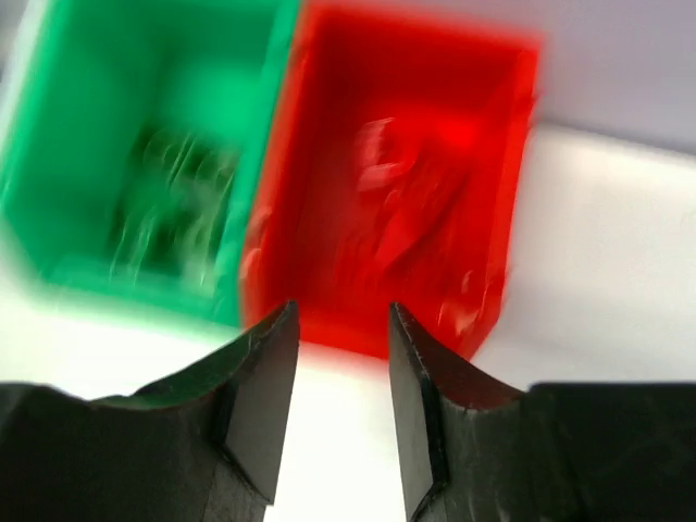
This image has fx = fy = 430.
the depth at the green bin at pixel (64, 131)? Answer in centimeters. 21.5 centimeters
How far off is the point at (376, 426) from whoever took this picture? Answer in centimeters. 26.3 centimeters
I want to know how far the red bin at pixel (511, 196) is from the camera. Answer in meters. 0.204 meters
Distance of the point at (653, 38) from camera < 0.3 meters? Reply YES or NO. YES
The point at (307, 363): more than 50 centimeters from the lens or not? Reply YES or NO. NO
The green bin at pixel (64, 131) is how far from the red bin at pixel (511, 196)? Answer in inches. 8.9 inches
